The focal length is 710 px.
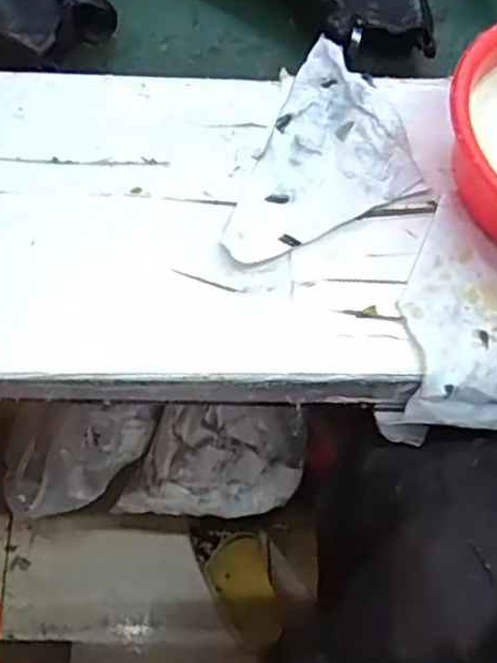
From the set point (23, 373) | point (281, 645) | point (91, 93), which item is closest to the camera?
point (23, 373)

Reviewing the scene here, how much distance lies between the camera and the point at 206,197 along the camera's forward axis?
19.02 inches

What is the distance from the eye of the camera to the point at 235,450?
81.0 centimetres

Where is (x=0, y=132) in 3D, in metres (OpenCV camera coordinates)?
(-0.175, -0.140, 0.481)

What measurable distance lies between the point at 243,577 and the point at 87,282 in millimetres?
745

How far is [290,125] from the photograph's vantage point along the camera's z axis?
1.648 feet

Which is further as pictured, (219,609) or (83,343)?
(219,609)

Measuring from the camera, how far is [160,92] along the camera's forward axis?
50.8 cm

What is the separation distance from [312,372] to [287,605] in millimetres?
730

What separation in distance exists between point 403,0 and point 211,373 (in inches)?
13.85

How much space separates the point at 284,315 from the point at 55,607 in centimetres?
80.0

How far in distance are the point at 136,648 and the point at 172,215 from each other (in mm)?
797

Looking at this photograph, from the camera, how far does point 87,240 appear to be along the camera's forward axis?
0.463m

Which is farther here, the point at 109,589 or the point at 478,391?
the point at 109,589

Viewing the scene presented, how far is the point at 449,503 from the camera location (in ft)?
1.639

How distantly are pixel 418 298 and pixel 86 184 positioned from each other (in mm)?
236

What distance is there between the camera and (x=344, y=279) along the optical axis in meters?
0.474

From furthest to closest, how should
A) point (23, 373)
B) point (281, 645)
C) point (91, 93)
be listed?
1. point (281, 645)
2. point (91, 93)
3. point (23, 373)

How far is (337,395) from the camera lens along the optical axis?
47.4 centimetres

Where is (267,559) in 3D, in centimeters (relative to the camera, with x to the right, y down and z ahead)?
(2.6, 33.6, 109.7)

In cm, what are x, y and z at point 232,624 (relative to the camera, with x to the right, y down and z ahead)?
(-2.4, 42.1, 107.3)

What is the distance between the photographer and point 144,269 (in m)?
0.461
